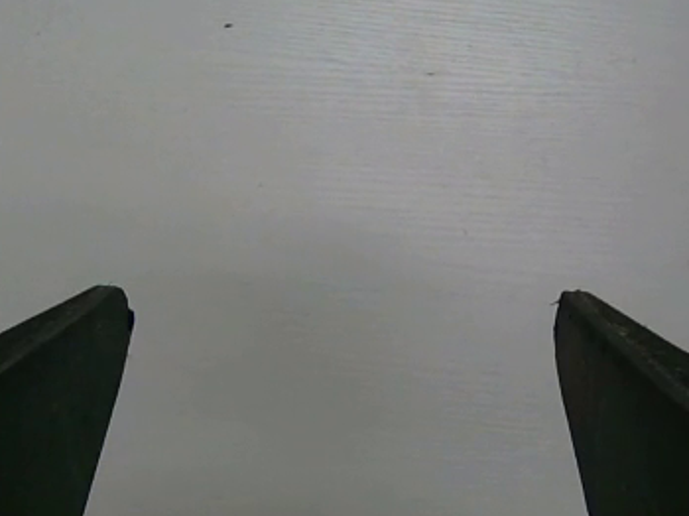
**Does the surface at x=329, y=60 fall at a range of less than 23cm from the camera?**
No

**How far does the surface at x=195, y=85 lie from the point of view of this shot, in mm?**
About 405mm from the camera.

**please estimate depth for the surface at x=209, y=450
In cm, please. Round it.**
41cm, roughly.

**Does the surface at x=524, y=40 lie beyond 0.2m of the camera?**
Yes

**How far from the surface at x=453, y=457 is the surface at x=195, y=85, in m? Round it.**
Around 0.24m.

